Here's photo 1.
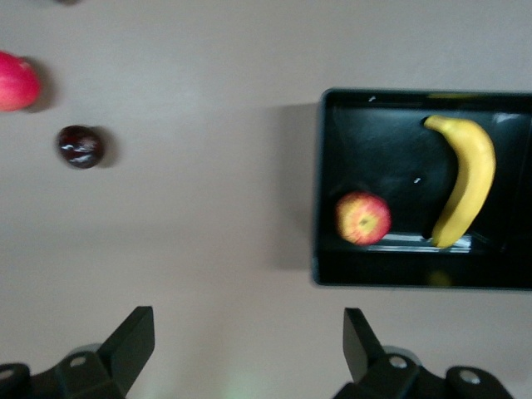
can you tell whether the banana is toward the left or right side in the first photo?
right
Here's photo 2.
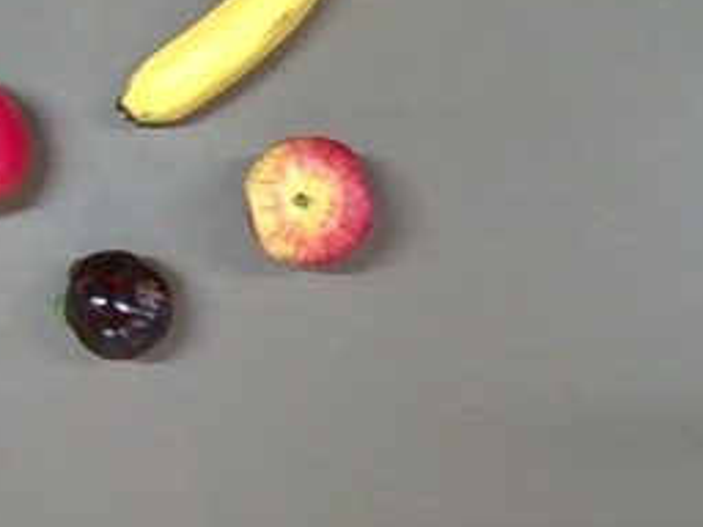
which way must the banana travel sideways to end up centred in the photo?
right
